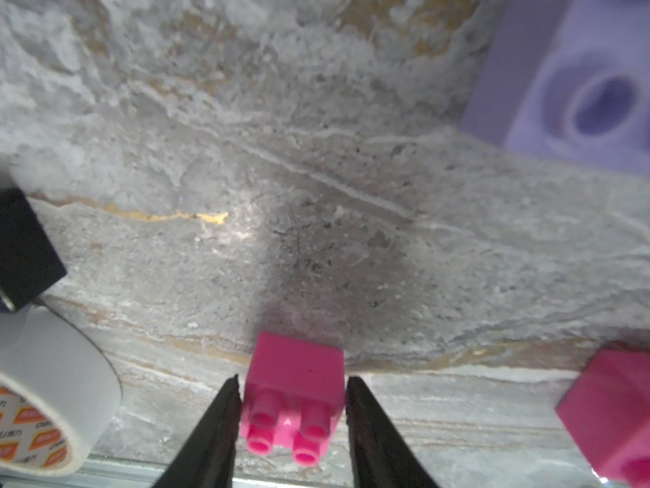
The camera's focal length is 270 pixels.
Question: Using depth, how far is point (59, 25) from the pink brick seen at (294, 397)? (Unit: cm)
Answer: About 10.8 cm, straight-line.

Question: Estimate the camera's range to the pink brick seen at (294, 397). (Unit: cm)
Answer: It's roughly 8.5 cm from the lens.

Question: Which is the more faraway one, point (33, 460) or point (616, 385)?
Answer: It would be point (33, 460).

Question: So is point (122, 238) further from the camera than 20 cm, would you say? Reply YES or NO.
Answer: NO

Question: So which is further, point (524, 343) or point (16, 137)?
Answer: It's point (524, 343).

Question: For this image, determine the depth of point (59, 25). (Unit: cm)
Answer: Somewhere near 5.5 cm.

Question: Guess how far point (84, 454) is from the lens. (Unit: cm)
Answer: About 10.6 cm from the camera.

